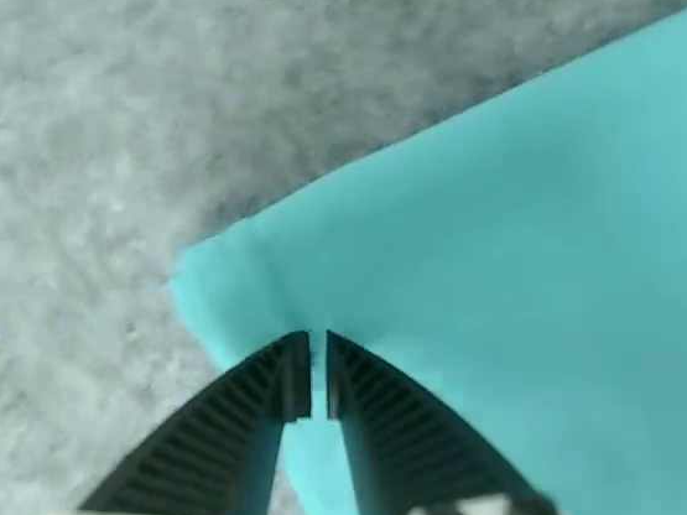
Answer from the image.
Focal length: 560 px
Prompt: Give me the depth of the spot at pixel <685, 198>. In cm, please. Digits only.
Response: 11.7

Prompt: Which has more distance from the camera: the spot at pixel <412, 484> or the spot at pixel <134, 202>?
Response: spot at pixel <134, 202>

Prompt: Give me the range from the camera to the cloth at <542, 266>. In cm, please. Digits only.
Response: 11.7

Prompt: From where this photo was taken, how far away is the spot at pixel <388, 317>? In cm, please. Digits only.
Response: 12.3

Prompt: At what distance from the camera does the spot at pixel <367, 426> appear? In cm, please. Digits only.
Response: 10.1

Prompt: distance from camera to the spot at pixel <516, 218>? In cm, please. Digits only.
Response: 11.6

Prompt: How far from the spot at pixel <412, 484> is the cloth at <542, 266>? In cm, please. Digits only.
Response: 5.5

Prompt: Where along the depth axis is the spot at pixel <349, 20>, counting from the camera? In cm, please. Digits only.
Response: 11.8

